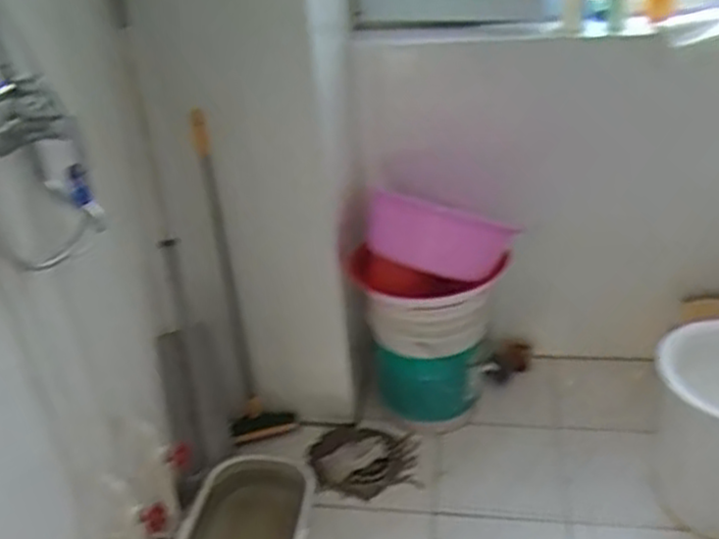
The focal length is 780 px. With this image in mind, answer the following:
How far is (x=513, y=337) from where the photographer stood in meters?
2.260

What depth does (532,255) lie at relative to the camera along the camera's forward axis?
2.181 m

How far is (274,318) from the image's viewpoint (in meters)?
1.969

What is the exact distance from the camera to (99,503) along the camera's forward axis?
1.438 metres

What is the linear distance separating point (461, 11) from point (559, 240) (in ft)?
2.249

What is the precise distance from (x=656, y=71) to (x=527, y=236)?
1.842 ft

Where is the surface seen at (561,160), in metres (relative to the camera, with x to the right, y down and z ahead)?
(0.535, -0.290, 2.064)

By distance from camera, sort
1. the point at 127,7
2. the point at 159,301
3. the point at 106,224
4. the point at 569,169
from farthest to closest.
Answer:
1. the point at 569,169
2. the point at 159,301
3. the point at 127,7
4. the point at 106,224

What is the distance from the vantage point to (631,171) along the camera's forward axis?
204.0cm

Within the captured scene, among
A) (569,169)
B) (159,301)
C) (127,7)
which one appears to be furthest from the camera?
(569,169)

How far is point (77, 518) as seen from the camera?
4.599 ft

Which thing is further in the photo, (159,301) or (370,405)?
(370,405)

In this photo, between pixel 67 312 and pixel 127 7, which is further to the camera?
pixel 127 7

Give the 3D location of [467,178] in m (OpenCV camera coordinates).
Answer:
(0.295, -0.248, 2.132)

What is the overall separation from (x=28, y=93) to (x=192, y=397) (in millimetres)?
951

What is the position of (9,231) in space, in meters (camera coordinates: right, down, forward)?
(-0.512, -0.055, 1.146)

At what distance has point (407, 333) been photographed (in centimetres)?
187.1

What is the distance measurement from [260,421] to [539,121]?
41.54 inches

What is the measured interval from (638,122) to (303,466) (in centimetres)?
118.2

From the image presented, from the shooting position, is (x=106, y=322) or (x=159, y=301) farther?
(x=159, y=301)

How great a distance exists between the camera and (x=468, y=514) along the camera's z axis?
1827 millimetres

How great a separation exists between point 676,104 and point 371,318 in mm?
908

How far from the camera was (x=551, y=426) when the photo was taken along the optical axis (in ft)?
6.888
